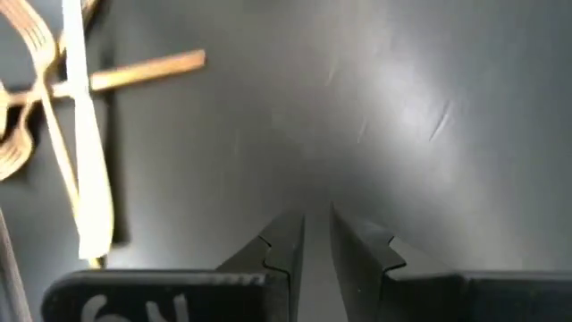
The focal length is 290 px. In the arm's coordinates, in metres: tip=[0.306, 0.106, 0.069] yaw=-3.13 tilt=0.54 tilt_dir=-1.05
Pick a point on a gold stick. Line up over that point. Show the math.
Gold stick: at (143, 71)
Going straight down, the gripper lands at: (339, 204)
Gap right in the picture: about -0.140 m
Gap up in the picture: about 0.097 m
Picture right, in the arm's axes = (cos(yaw), sin(yaw)) = (cos(-3.13), sin(-3.13)) = (-1.000, -0.012)
Picture up, in the arm's axes = (-sin(yaw), cos(yaw)) = (0.012, -1.000)
Move = gap right * picture right + gap up * picture up = -0.140 * (-1.000, -0.012) + 0.097 * (0.012, -1.000) = (0.141, -0.095) m
New position = tip + move = (0.306, 0.106) + (0.141, -0.095) = (0.447, 0.011) m
Distance to move = sqrt(0.141^2 + (-0.095)^2) = 0.170 m
Already lined up (within 0.02 m)? 0.170 >= 0.02, so no
